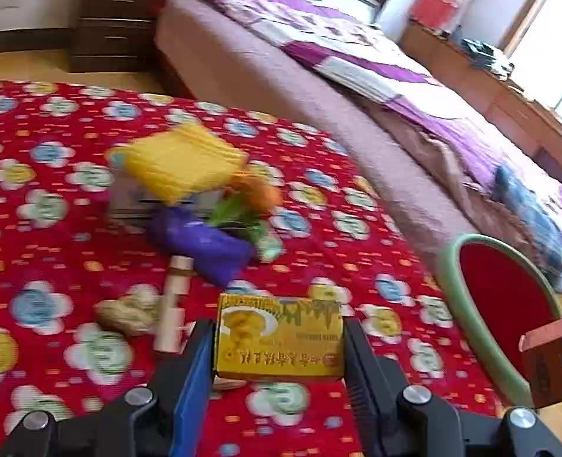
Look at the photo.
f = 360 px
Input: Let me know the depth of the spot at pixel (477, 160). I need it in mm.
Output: I'd say 1059 mm.
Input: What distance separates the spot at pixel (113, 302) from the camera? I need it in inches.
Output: About 7.9 in.
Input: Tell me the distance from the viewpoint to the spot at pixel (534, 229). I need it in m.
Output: 0.666 m or so.
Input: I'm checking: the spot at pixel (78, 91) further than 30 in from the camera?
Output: No.
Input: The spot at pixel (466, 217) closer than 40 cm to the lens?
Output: No.
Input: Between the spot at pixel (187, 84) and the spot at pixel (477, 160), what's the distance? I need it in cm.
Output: My estimate is 112.1 cm.
